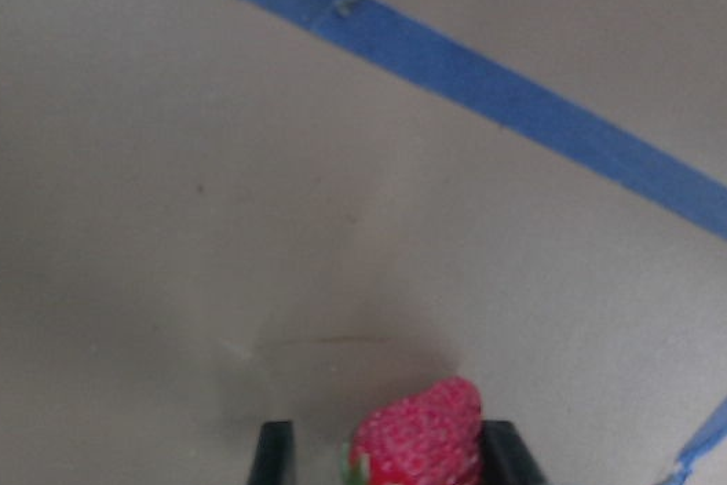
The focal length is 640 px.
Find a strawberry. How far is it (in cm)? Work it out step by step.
Pixel: (409, 462)
Opposite edges: (342, 459), (479, 459)
Apparent size = 479 - 342 = 137 px
Actual size ≈ 3.2 cm
Depth = focal length × actual size / apparent size = 640 × 3.2 / 137 = 14.9 cm
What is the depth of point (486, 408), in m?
0.164
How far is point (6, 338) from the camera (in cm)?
13.8
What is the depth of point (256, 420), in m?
0.156
